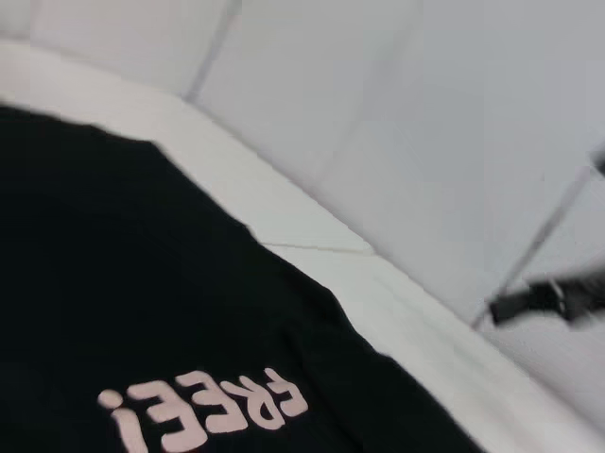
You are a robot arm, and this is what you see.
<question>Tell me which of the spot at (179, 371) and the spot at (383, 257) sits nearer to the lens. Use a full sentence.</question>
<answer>Comparing the spot at (179, 371) with the spot at (383, 257), the nearer to the camera is the spot at (179, 371).</answer>
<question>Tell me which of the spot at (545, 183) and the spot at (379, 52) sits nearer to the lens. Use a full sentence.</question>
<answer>Comparing the spot at (545, 183) with the spot at (379, 52), the nearer to the camera is the spot at (545, 183).</answer>
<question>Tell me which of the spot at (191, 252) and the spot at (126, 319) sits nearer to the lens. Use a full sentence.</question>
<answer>Comparing the spot at (191, 252) with the spot at (126, 319), the nearer to the camera is the spot at (126, 319).</answer>
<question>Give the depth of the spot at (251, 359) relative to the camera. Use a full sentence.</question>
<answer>The image puts the spot at (251, 359) at a depth of 0.456 m.</answer>
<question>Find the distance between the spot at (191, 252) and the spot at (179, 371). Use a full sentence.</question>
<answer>The actual distance between the spot at (191, 252) and the spot at (179, 371) is close to 0.195 m.</answer>
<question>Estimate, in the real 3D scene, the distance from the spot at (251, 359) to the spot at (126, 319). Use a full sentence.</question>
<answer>A straight line from the spot at (251, 359) to the spot at (126, 319) would be 0.104 m long.</answer>
